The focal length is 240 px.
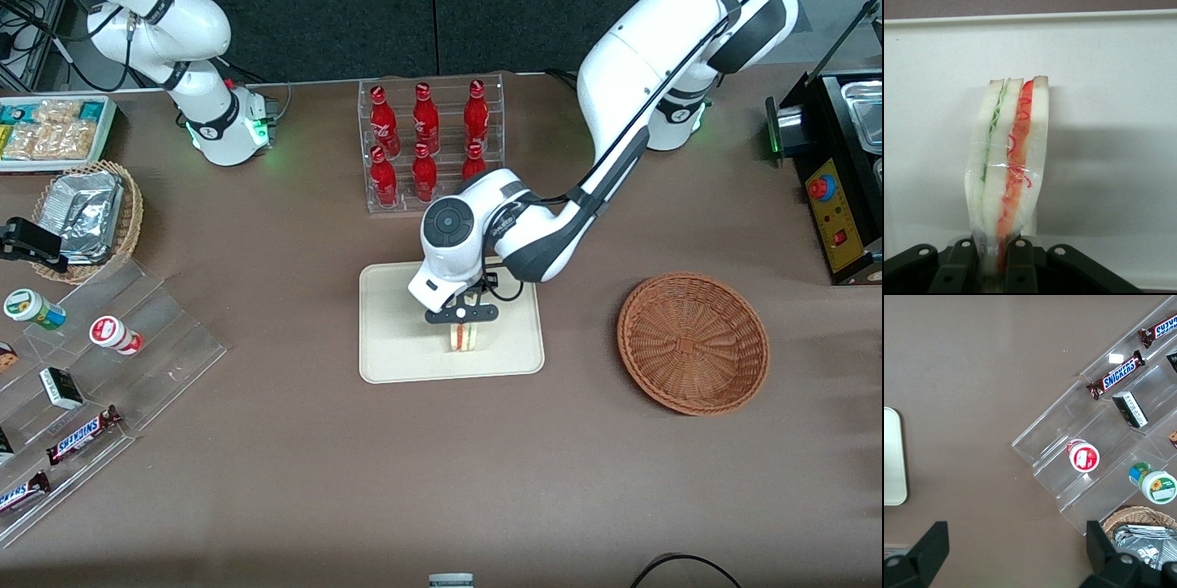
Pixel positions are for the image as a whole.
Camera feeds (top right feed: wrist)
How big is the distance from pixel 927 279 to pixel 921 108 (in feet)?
0.54

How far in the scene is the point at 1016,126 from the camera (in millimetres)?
146

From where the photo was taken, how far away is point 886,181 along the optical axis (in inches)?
9.50

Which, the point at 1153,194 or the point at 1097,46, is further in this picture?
the point at 1153,194

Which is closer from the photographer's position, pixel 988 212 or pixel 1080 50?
pixel 988 212

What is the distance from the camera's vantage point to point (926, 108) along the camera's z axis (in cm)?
22.2

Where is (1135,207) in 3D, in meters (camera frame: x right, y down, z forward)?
(0.106, 0.061, 0.243)

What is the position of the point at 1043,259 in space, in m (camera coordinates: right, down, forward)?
(0.006, 0.054, 0.112)

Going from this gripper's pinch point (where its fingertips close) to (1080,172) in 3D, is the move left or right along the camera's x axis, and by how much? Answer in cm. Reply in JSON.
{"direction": "right", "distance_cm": 6.9}

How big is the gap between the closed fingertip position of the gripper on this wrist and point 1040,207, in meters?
0.09

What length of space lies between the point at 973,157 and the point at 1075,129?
0.382ft

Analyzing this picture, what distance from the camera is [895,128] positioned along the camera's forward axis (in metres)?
0.23

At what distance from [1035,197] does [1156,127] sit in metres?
0.15

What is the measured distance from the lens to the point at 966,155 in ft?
0.76

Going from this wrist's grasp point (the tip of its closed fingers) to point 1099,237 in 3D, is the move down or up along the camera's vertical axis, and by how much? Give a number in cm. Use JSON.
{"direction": "down", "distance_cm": 4.2}

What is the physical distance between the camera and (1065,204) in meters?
0.24

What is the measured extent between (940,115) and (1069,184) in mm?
143

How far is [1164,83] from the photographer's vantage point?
214 millimetres

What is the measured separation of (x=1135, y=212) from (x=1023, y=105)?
0.17m

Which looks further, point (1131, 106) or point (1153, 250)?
point (1153, 250)

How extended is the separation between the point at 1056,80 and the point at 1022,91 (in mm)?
62

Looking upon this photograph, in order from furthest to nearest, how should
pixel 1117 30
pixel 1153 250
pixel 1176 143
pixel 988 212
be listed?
pixel 1153 250 → pixel 1176 143 → pixel 1117 30 → pixel 988 212

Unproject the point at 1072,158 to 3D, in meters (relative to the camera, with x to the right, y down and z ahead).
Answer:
(0.041, 0.012, 0.231)

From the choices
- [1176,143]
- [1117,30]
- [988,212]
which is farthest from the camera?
[1176,143]

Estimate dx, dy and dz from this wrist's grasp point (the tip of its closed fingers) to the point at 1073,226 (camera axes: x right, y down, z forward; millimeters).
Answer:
(66, 30, 87)

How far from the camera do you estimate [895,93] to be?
0.718 ft

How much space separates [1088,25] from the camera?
0.666 feet
